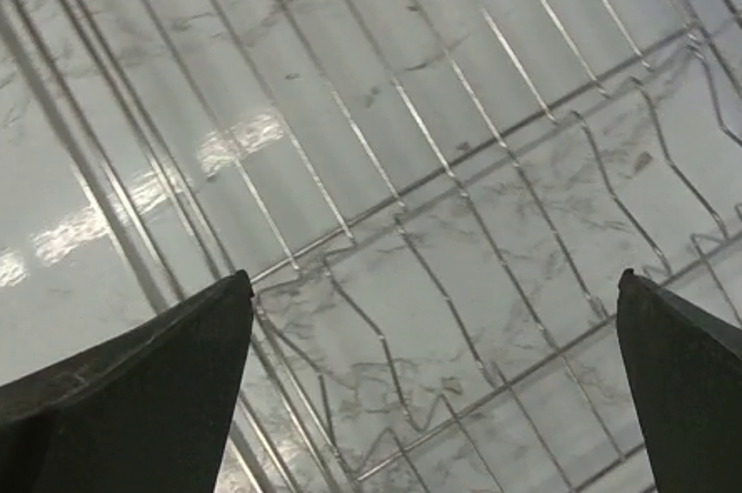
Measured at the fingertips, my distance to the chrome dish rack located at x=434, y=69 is 23.5 cm.
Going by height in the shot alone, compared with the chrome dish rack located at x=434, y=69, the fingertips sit lower.
